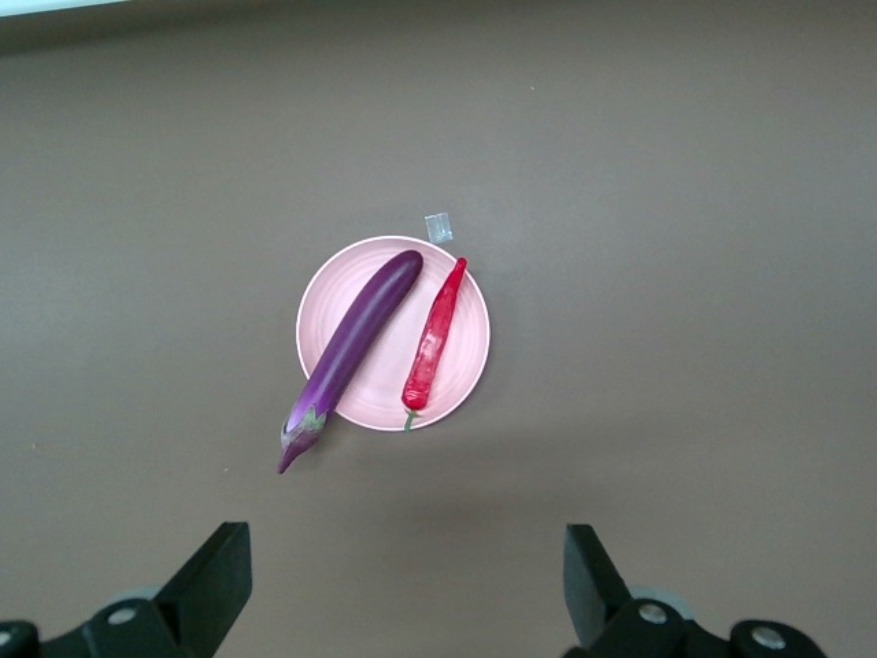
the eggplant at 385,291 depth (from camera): 52 cm
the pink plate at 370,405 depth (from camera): 55 cm
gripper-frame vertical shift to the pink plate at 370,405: 4 cm down
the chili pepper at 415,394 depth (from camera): 52 cm
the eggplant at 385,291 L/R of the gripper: Left
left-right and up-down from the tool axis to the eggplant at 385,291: 5 cm left and 7 cm up
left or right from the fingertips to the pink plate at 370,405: Left
